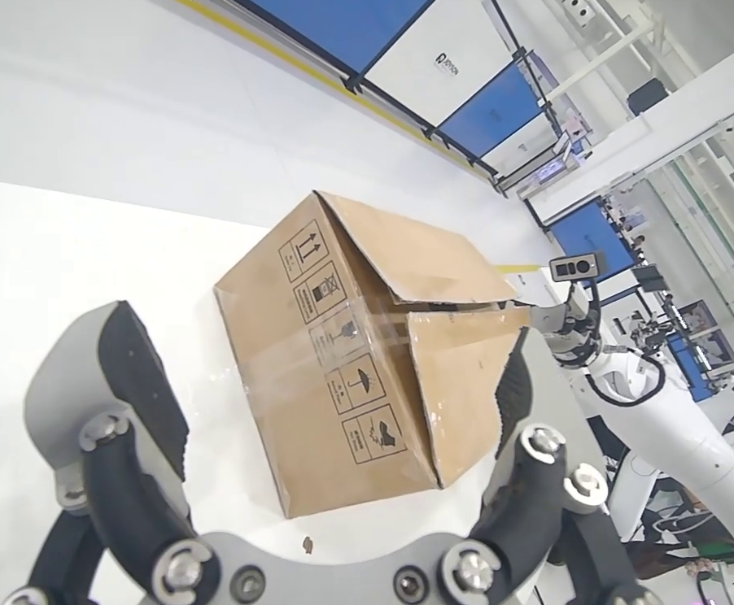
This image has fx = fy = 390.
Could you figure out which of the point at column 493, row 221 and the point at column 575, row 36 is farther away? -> The point at column 575, row 36
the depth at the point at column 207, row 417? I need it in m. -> 0.32 m
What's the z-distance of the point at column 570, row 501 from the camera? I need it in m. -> 0.08 m
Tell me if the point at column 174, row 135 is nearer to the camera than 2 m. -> Yes
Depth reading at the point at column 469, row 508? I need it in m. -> 0.55 m
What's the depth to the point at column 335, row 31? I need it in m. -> 2.51 m
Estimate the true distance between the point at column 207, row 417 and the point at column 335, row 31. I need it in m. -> 2.88 m
